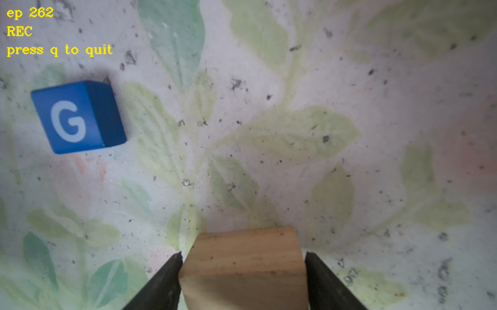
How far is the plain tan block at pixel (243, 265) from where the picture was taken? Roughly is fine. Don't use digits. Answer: eighty-one millimetres
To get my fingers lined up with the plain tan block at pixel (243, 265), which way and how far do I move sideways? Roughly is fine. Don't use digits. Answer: right by one millimetre
